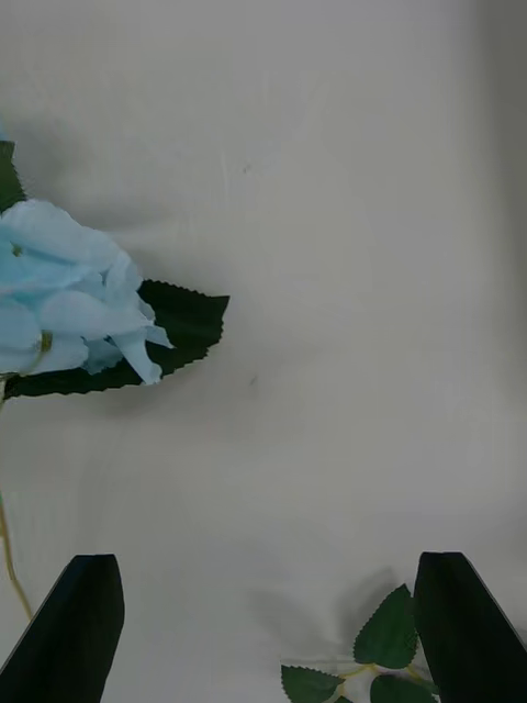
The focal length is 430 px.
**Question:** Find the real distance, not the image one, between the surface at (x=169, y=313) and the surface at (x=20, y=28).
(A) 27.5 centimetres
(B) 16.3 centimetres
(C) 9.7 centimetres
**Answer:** (B)

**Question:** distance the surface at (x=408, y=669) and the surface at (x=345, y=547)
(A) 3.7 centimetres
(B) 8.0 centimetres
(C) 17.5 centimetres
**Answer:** (B)

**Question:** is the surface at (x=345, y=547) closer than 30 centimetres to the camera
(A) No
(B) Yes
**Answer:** (B)

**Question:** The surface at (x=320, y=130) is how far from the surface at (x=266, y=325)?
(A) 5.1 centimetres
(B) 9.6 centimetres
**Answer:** (B)

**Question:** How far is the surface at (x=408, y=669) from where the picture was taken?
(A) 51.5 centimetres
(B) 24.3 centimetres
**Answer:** (B)

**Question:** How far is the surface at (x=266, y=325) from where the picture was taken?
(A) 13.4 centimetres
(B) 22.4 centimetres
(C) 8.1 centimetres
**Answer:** (B)

